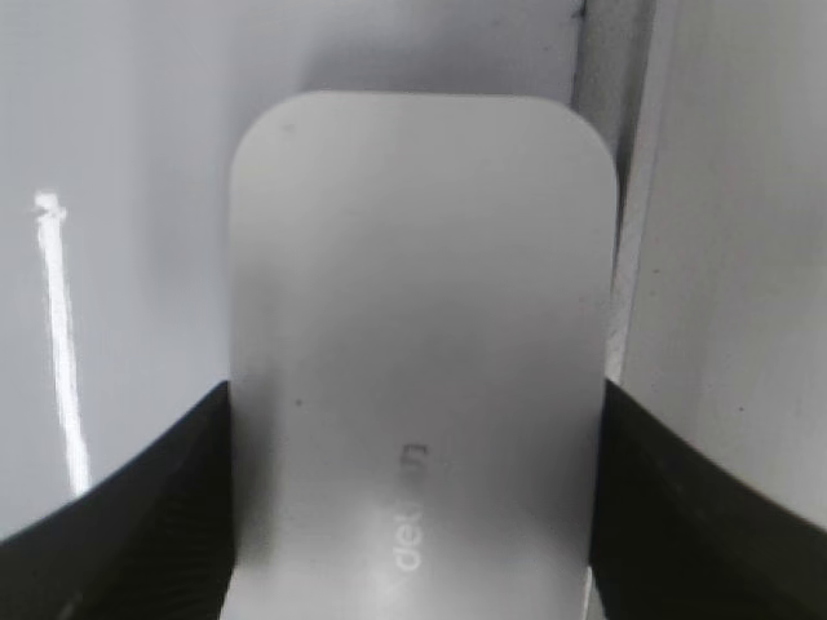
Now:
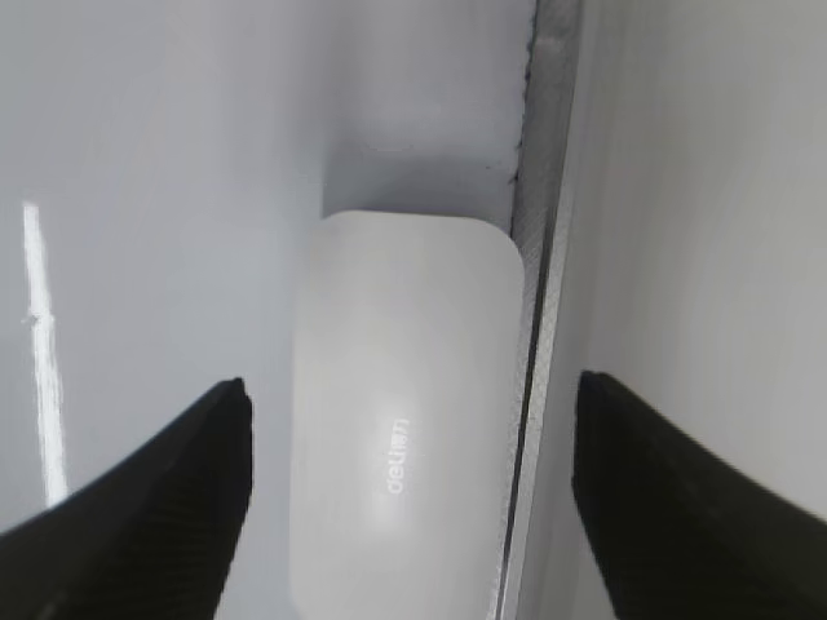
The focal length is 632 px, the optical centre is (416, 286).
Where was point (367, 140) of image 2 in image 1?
out of view
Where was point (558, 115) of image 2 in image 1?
out of view
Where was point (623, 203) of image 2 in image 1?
[737, 58]
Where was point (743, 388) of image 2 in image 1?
out of view
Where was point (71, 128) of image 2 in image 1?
out of view
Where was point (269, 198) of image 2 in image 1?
[218, 60]
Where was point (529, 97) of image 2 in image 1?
out of view
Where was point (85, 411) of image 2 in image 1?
out of view
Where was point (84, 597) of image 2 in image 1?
on the gripper
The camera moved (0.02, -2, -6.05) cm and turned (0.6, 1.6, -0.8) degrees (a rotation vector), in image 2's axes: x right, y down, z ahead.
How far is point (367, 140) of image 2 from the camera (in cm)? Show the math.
Same point in image 1: out of view, so can't triangulate
Depth ≈ 19.0 cm
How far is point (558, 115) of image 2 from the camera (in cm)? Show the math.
Same point in image 1: out of view, so can't triangulate
Depth ≈ 18.6 cm
